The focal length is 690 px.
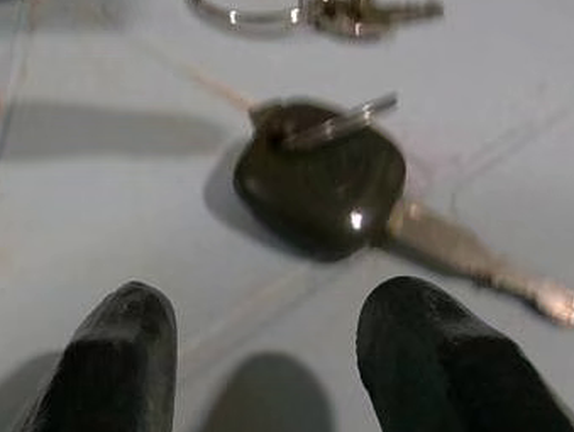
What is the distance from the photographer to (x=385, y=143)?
0.496 ft

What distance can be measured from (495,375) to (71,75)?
13.0 cm

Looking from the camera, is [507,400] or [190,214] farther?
[190,214]

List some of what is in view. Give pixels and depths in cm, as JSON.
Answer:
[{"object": "car key", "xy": [319, 182], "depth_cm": 13.9}]

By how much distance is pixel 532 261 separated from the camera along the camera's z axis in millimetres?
145

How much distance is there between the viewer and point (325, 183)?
0.457ft

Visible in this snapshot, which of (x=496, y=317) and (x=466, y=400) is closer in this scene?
(x=466, y=400)

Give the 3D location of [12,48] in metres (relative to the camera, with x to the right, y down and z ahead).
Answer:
(-0.069, -0.042, 0.170)

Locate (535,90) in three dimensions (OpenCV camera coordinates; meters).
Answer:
(0.065, -0.033, 0.188)

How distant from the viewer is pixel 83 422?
63 mm

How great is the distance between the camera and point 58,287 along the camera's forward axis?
0.407ft

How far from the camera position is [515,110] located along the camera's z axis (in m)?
0.179

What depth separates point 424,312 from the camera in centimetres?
9.1

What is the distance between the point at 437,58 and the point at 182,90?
7.0cm

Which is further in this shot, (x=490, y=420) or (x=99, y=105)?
(x=99, y=105)

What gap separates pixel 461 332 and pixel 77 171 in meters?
0.095

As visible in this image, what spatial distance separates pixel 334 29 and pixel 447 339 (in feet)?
0.425

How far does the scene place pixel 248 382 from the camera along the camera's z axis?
0.117m
